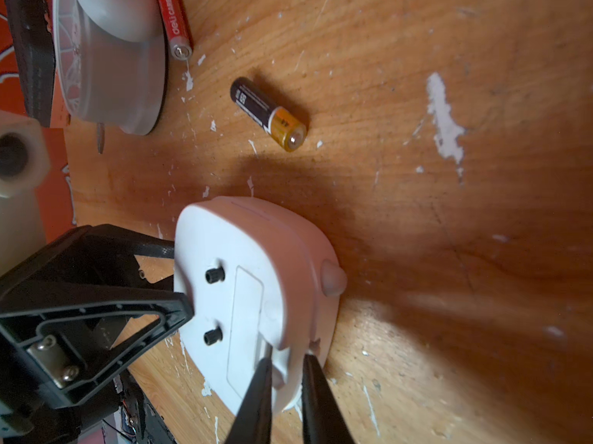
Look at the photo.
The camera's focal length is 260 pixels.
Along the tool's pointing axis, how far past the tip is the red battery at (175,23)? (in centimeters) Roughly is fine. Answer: That'd be 15 centimeters.
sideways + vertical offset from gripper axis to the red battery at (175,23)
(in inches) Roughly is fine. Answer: It's 3 inches left and 5 inches up in the gripper's frame.
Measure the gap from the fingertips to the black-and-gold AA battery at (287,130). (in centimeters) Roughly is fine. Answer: 9 centimeters away.
